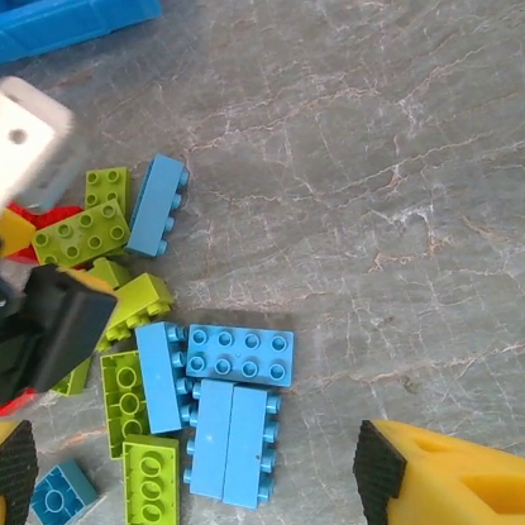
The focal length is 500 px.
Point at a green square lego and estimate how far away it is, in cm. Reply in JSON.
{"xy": [149, 457], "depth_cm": 28.7}
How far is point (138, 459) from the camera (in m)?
0.295
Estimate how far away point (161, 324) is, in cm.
30.0
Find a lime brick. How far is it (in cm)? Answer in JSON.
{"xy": [109, 184], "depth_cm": 35.3}
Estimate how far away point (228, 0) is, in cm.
36.6
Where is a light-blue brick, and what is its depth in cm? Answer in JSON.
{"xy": [166, 177], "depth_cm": 32.0}
